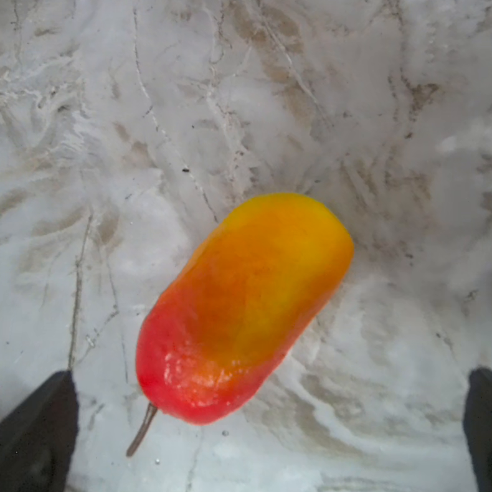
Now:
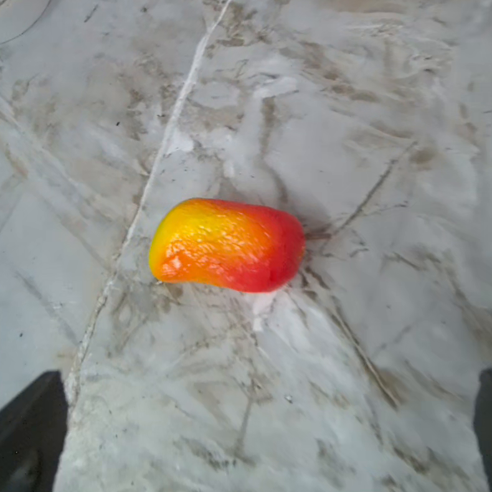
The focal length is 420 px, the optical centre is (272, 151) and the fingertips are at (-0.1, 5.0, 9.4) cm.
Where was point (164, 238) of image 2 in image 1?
out of view
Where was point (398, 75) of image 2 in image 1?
[32, 142]
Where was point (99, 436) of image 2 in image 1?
out of view
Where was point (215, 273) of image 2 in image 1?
out of view
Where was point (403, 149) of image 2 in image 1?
[82, 237]
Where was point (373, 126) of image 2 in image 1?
[36, 235]
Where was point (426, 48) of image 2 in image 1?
[46, 79]
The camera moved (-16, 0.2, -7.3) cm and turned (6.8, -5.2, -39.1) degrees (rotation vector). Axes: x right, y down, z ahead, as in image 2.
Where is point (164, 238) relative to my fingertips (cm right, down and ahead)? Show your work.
Match in image 1: out of view, so can't triangulate
Estimated depth ~ 21.6 cm
Right of the camera ~ -5.6 cm
Down from the camera ~ 4.2 cm
Offset = (right, down, depth) - fingertips = (-5.6, 4.2, 21.6) - (-0.1, 5.0, 9.4) = (-5.5, -0.8, 12.2) cm
Between the fingers? no
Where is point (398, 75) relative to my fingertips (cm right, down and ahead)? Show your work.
Match in image 1: (32, 142)
Lens distortion: small
With the camera's turn undone = (32, 142) rotated by (-6.8, 5.2, 39.1) degrees = (120, 59)
Parallax in x = 120 - 398 = -278 px
Pixels from centre = 120 - 272 = -152 px
Depth = (focal length * move right - pixels from centre * move ahead) / parallax = (420 * (-16) - (-152) * (-7.3)) / (-278) = (-6720 - 1109.6) / (-278) = -7829.6 / (-278) = 28.2 cm
Right of the camera ~ 8.5 cm
Down from the camera ~ -4.8 cm
Offset = (right, down, depth) - fingertips = (8.5, -4.8, 28.2) - (-0.1, 5.0, 9.4) = (8.6, -9.8, 18.8) cm
Between the fingers? no
